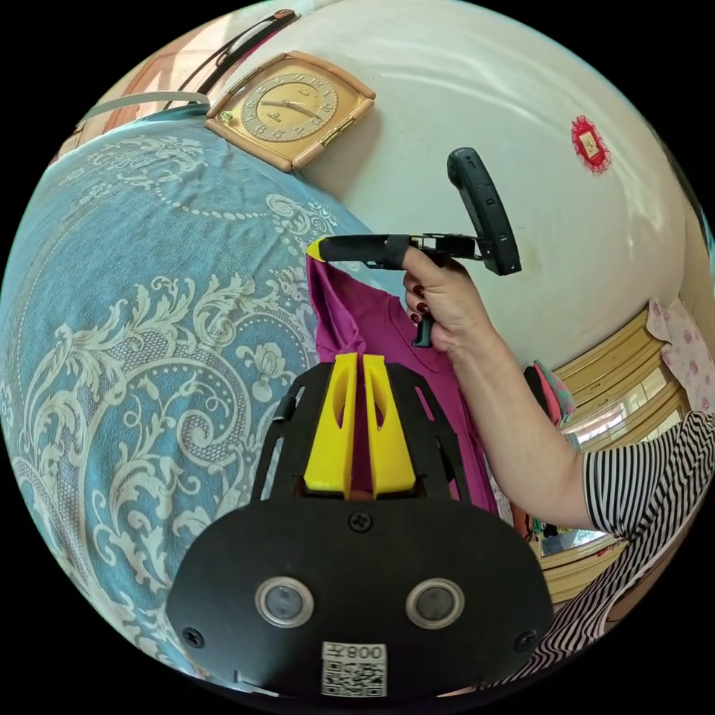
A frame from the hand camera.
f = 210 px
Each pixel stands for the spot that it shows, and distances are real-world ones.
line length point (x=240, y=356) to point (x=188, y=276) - 5.1 inches.
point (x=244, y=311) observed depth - 9.6 inches.
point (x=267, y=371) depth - 9.3 inches.
